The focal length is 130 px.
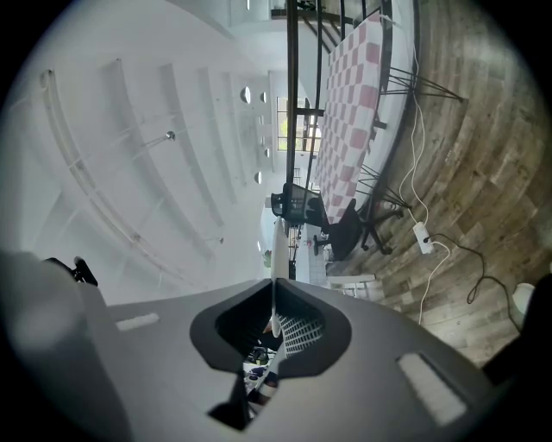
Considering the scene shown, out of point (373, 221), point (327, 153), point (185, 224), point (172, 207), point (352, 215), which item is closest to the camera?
point (327, 153)

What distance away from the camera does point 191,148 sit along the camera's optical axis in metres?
3.02

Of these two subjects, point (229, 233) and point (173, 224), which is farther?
point (229, 233)

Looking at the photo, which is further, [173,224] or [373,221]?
[173,224]

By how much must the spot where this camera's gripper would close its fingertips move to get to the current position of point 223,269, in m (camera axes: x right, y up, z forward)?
(-1.886, -1.803, 4.231)

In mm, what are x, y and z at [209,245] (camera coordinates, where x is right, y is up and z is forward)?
(-2342, -955, 4208)

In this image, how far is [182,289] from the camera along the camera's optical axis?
269.3 cm

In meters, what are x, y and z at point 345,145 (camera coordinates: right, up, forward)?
(0.342, 0.361, 0.556)

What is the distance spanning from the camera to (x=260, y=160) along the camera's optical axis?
644.5 centimetres

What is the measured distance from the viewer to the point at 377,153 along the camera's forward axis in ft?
3.63

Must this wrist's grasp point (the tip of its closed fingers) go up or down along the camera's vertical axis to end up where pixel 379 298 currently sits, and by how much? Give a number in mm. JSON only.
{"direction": "down", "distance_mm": 809}

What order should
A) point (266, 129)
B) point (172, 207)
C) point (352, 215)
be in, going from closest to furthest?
point (352, 215)
point (172, 207)
point (266, 129)

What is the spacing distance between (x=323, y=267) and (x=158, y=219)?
3268 mm

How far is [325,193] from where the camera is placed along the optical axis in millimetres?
907

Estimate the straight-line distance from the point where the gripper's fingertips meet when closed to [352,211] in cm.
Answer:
113.4

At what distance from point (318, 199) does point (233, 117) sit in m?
5.10

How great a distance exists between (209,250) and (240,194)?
297.2 cm

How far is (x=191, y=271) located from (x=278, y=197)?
3511mm

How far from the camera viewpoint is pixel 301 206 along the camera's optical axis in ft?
4.83

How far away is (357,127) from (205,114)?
4.61 meters

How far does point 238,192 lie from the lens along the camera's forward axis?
596.7 centimetres

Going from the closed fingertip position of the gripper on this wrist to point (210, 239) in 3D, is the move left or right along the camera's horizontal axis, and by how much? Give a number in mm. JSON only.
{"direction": "left", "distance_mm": 2296}

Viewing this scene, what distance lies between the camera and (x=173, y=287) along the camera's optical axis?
7.923 ft

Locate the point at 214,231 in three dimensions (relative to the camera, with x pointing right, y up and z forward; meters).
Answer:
(-2.278, -0.500, 4.515)

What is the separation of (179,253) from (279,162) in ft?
20.99

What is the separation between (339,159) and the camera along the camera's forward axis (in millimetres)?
645

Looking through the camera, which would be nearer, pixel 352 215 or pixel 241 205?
pixel 352 215
